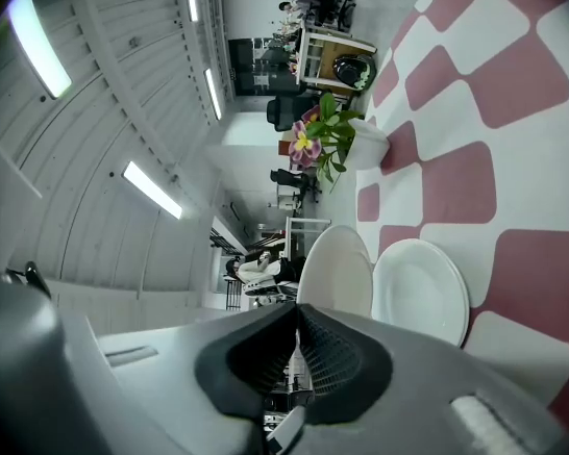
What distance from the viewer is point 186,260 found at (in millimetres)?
3164

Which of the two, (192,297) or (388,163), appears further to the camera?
(192,297)

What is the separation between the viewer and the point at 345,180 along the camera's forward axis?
78.06 inches

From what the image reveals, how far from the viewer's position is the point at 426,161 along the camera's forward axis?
0.129m

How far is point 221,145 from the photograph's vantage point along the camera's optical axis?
136.50 inches

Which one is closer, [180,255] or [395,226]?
[395,226]

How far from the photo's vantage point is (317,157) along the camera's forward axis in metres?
0.208

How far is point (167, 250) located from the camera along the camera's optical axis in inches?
100.87

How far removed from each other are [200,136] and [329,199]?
3349mm

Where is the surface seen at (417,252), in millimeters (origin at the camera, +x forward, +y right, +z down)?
(137, 144, 28)

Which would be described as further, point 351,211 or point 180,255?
point 180,255

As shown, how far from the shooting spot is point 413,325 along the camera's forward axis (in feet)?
0.410

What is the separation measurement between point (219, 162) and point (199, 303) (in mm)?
3484

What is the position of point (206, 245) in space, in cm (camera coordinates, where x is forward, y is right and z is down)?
(356.6, -183.6, 41.3)

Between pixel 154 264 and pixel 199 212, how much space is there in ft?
5.820

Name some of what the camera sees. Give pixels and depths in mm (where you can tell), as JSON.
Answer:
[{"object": "resting plate", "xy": [421, 288], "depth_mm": 124}, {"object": "held plate", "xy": [332, 269]}]

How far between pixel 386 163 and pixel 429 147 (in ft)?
0.294

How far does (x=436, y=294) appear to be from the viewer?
10.4 centimetres
